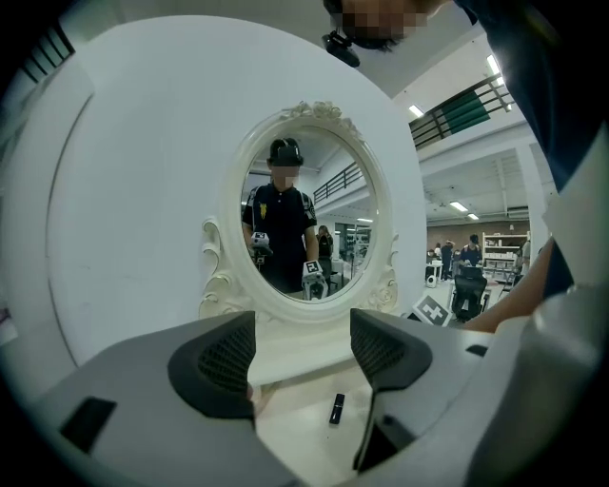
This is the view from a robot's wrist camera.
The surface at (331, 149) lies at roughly 45.9 cm from the camera.
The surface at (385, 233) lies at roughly 47.1 cm from the camera.
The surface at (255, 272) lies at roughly 33.1 cm from the camera.
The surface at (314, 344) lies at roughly 35.9 cm from the camera.
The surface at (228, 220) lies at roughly 30.9 cm from the camera.
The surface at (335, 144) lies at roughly 45.6 cm from the camera.
